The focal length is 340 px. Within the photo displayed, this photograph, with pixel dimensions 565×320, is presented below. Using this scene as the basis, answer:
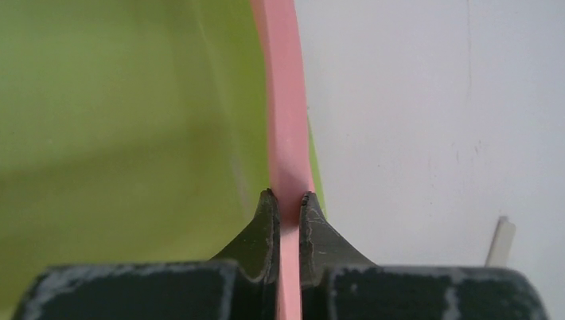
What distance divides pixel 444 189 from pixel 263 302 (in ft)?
1.166

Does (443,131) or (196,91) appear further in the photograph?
(443,131)

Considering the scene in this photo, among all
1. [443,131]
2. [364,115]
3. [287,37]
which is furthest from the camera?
[443,131]

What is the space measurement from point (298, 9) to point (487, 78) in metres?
0.240

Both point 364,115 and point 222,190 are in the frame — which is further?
point 364,115

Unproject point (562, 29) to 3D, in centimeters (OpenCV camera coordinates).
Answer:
(36.0, -16.9, 42.1)

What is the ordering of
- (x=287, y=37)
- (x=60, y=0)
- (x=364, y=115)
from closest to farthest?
(x=287, y=37) → (x=60, y=0) → (x=364, y=115)

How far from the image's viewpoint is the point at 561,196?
0.445 m

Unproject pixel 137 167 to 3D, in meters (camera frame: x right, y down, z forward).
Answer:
(-0.099, 0.005, 0.238)

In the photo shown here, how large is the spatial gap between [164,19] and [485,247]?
16.07 inches

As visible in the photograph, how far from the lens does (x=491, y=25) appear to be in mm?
370

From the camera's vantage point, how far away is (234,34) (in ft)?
0.821

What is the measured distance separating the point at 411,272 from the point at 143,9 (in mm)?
249

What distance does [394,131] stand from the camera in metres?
0.326

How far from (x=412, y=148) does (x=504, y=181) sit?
0.154m

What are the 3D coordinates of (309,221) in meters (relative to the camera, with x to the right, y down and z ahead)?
(0.009, 0.019, 0.107)

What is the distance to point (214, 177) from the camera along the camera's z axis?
257 millimetres

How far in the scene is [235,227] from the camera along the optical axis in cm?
26.5

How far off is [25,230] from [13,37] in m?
0.116

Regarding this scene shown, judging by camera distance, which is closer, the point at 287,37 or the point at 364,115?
the point at 287,37

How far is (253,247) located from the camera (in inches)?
3.43

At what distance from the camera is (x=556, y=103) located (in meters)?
0.427

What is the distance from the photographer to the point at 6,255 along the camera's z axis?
0.700 feet
